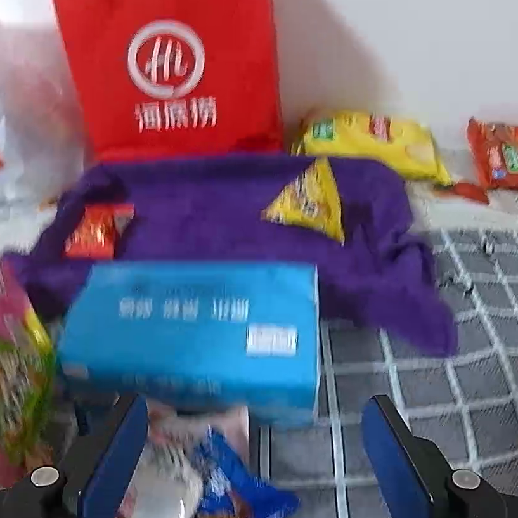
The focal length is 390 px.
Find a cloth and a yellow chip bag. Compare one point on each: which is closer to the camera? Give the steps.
Cloth: at (201, 207), depth: about 40.0 cm
Yellow chip bag: at (310, 201), depth: about 32.7 cm
Compare the depths: 32.7 < 40.0
Closer to the camera: yellow chip bag
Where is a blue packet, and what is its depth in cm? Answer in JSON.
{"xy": [240, 507], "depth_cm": 17.3}
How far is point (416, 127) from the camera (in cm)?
43.9
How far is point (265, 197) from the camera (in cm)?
39.7
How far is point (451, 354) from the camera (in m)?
0.249
